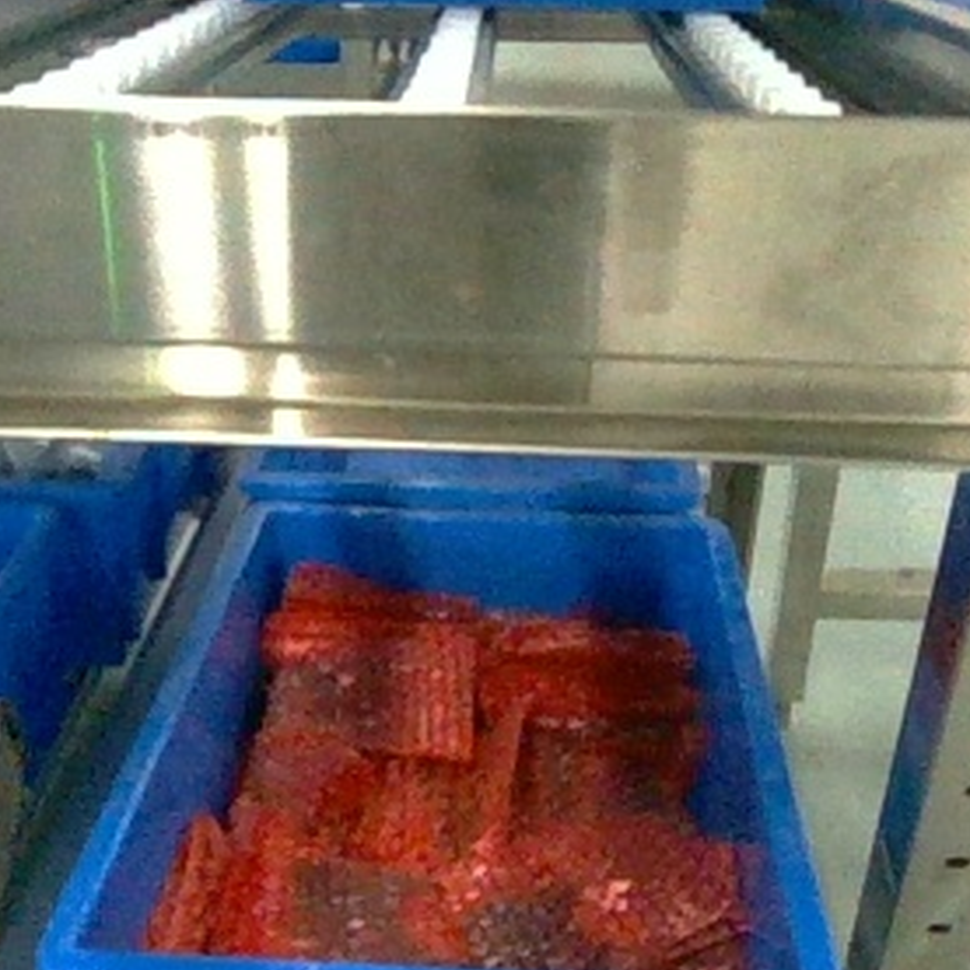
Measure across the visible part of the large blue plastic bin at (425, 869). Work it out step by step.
Physical size ≈ 34.7 cm
Opposite edges: (82, 857), (814, 883)
Size in pixels = √((814 − 82)² + (883 − 857)²) = 732 px
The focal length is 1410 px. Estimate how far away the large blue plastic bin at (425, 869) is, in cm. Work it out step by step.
Depth = focal length × physical size ÷ size in pixels = 1410 × 34.7 ÷ 732 = 66.8 cm
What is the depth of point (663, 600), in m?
1.035
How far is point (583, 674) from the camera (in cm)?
95.0
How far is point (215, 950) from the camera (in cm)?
70.0
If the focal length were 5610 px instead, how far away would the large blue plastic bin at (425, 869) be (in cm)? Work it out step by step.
Depth = focal length × physical size ÷ size in pixels = 5610 × 34.7 ÷ 732 = 265.9 cm
